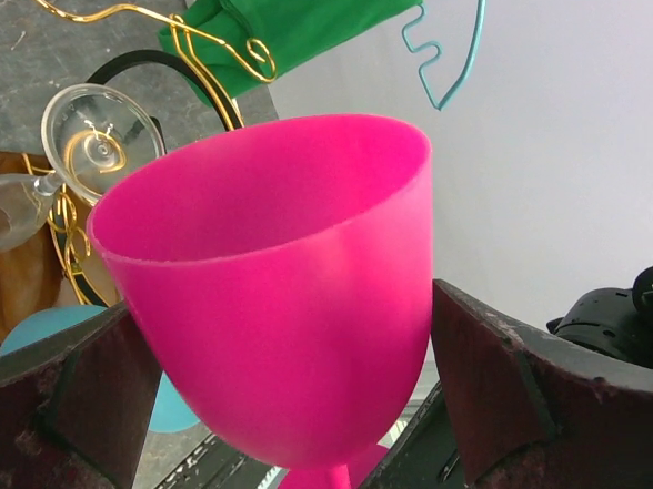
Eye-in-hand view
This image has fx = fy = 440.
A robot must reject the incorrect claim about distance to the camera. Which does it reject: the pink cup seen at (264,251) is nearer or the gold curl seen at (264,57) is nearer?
the gold curl is nearer
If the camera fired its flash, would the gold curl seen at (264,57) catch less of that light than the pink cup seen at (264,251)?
yes
